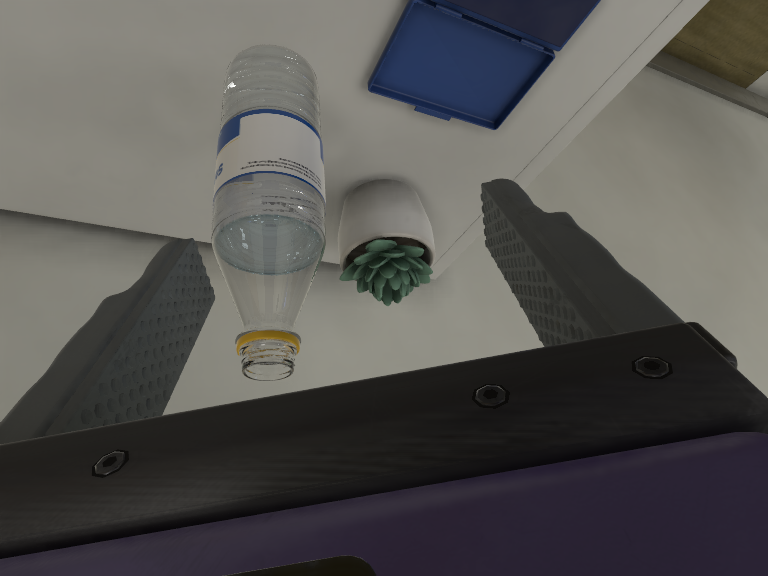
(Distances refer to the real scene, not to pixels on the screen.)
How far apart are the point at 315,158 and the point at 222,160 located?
53 mm

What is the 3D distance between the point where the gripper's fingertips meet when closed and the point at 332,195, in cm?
30.6

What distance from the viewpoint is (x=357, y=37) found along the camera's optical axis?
1.142 feet

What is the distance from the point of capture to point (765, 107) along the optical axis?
1470 mm

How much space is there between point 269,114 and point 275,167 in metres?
0.040

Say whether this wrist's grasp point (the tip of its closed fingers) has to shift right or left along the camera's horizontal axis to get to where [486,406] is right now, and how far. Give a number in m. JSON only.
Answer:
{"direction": "right", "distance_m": 0.027}

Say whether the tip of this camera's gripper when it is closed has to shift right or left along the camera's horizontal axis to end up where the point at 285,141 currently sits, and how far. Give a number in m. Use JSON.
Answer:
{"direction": "left", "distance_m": 0.042}

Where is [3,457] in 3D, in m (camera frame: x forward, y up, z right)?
(0.076, -0.024, -0.054)

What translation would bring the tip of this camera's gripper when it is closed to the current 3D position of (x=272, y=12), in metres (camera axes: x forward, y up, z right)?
(0.144, 0.152, -0.054)

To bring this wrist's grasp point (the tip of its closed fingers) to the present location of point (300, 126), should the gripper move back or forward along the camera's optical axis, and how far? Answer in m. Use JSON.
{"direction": "forward", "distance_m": 0.132}

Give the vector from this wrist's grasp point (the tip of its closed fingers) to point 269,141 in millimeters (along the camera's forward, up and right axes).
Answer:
(115, 66, -50)

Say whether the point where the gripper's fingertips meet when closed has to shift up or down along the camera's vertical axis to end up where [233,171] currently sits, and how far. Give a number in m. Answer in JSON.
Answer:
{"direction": "up", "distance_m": 0.048}

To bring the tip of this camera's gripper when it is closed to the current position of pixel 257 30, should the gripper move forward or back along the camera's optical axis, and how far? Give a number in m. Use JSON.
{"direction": "forward", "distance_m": 0.153}

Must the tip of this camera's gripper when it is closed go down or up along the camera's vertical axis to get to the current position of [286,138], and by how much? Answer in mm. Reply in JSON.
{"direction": "up", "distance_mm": 69}

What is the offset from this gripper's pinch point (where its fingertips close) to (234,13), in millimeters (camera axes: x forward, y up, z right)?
(142, 151, -77)

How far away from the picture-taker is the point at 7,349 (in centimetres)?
41.9

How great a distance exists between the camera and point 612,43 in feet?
1.214

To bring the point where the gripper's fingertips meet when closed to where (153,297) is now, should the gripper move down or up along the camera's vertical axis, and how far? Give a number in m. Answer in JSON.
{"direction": "down", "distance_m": 0.018}

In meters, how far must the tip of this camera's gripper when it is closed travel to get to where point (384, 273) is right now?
0.251

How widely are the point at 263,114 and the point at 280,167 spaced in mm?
41
